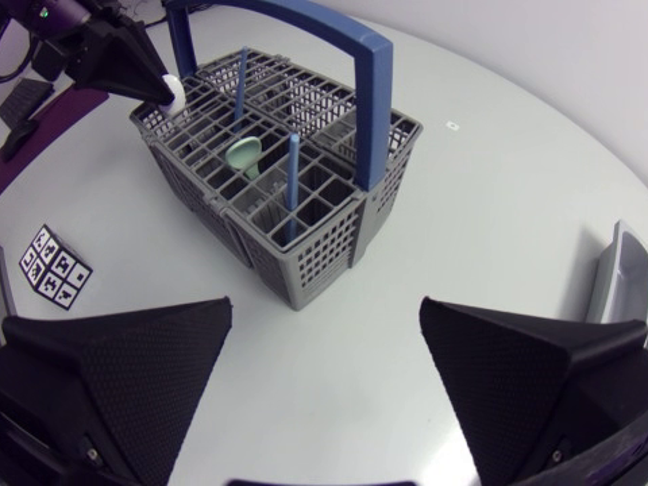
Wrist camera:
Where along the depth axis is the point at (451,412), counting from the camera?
Approximately 8.7 inches.
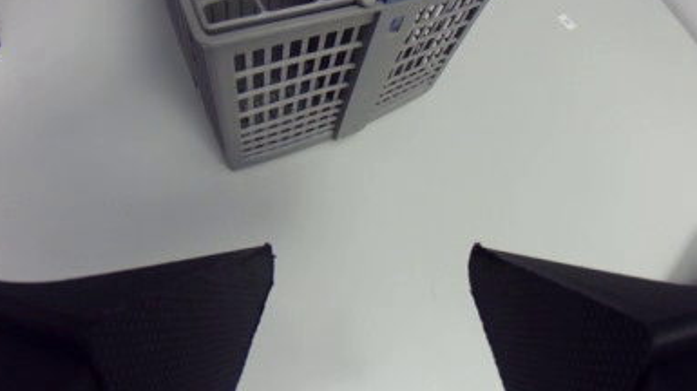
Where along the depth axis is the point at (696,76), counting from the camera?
Approximately 14.3 inches.
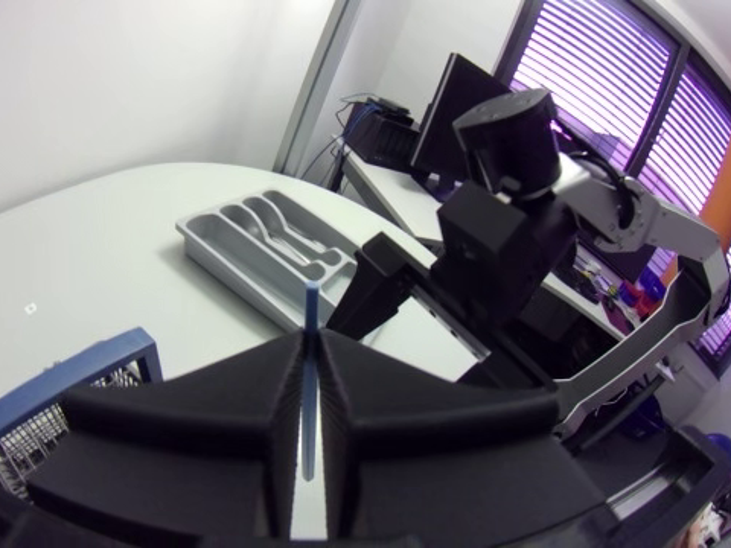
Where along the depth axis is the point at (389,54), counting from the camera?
Approximately 70.9 inches.
